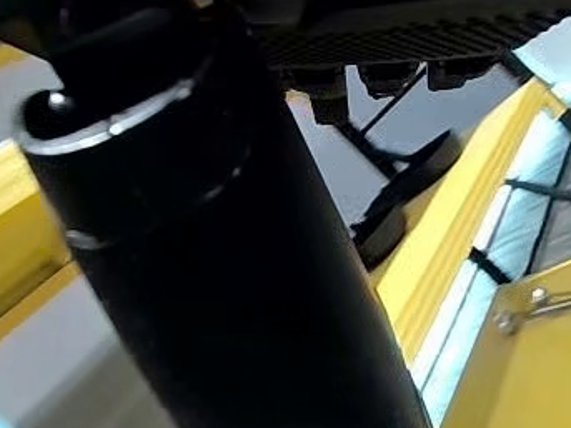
distance from camera to the surface at column 436, row 34:
7 cm
distance from camera to the surface at column 535, row 317:
97 cm
distance from camera to the surface at column 353, row 283:
7 cm
